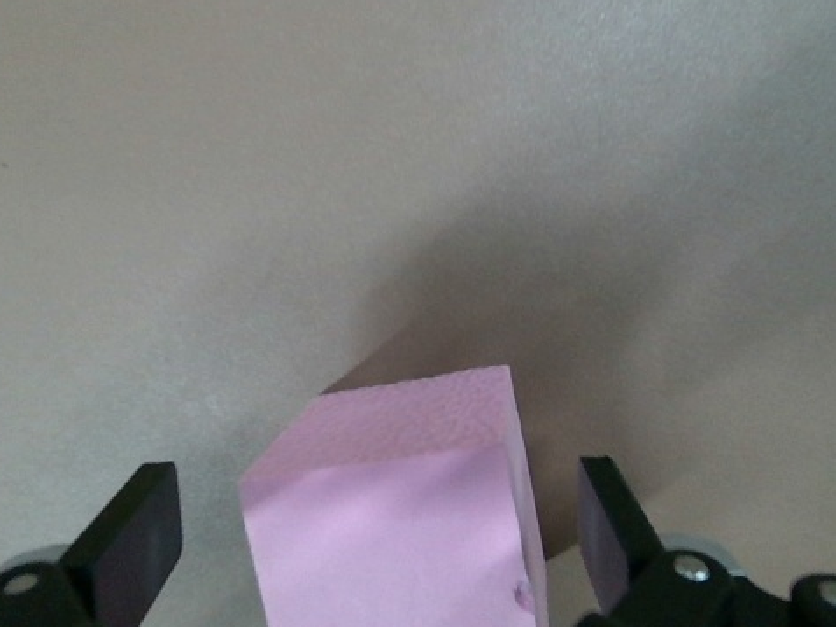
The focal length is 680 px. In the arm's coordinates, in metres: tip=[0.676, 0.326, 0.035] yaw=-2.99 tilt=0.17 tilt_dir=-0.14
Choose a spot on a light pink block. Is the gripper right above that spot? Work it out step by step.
Light pink block: at (389, 507)
Going straight down, the gripper lands at: (382, 468)
Gap right in the picture: about 0.008 m
Gap up in the picture: about 0.003 m
Picture right, in the arm's axes = (cos(yaw), sin(yaw)) = (cos(-2.99), sin(-2.99)) = (-0.989, -0.151)
Picture up, in the arm's axes = (-sin(yaw), cos(yaw)) = (0.151, -0.989)
Move = gap right * picture right + gap up * picture up = 0.008 * (-0.989, -0.151) + 0.003 * (0.151, -0.989) = (-0.007, -0.004) m
New position = tip + move = (0.676, 0.326) + (-0.007, -0.004) = (0.669, 0.322) m
Distance to move = sqrt((-0.007)^2 + (-0.004)^2) = 0.008 m
Lined up (within 0.02 m)? 0.008 < 0.02, so yes
